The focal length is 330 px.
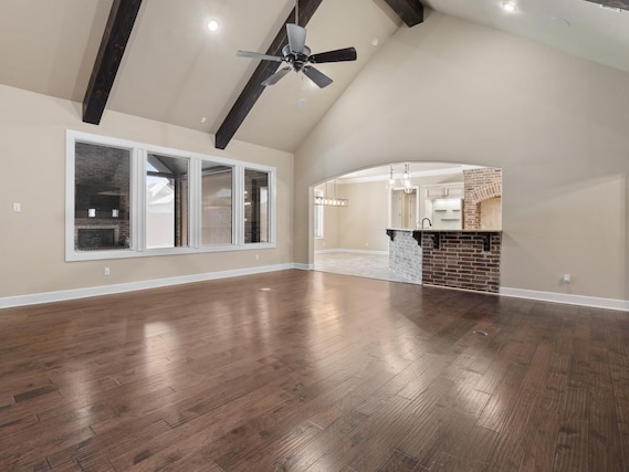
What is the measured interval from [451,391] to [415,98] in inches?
221

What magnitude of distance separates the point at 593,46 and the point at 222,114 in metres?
5.94

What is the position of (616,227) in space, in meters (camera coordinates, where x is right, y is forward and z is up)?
(4.21, 4.60, 0.12)

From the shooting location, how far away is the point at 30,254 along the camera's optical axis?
481 cm

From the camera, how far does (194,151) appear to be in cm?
679

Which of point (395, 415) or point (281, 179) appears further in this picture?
point (281, 179)

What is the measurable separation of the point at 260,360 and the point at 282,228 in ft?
19.4

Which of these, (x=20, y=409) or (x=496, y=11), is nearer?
(x=20, y=409)

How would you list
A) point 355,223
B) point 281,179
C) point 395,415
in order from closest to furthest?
point 395,415
point 281,179
point 355,223

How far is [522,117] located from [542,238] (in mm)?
1940

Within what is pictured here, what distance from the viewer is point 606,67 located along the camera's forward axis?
15.1ft

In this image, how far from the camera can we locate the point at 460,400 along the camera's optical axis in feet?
7.23

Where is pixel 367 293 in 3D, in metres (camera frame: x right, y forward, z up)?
(0.91, 5.66, -0.98)

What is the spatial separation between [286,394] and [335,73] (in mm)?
6492

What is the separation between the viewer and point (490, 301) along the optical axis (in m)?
5.10

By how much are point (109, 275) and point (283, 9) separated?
17.2 ft

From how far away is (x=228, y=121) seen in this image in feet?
22.2

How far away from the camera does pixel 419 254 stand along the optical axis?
6.57 metres

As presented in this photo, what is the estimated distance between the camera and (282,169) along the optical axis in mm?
8587

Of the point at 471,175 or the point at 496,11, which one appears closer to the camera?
the point at 496,11

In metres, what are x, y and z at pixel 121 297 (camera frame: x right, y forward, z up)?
(-3.10, 5.31, -0.99)

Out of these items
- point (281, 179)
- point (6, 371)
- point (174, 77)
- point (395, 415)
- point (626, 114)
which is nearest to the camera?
point (395, 415)

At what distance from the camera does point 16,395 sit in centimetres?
230
